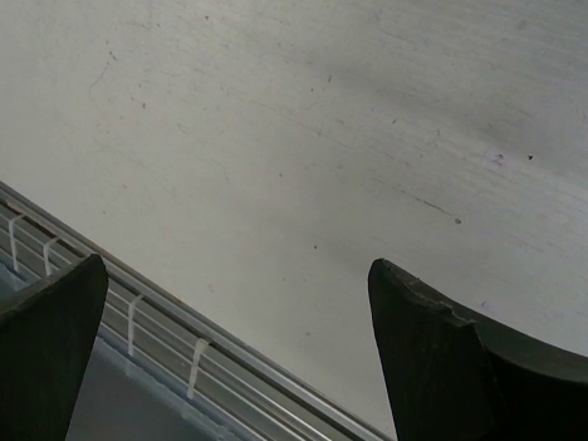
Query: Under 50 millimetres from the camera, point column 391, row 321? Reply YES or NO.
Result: NO
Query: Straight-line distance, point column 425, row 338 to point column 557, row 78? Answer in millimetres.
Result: 128 millimetres
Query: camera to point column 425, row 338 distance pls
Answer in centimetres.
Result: 10.4 centimetres
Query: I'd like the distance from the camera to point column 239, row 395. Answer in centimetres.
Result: 37.1 centimetres
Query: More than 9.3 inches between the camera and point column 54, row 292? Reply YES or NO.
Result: NO
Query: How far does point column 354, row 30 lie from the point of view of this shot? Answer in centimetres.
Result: 20.8 centimetres
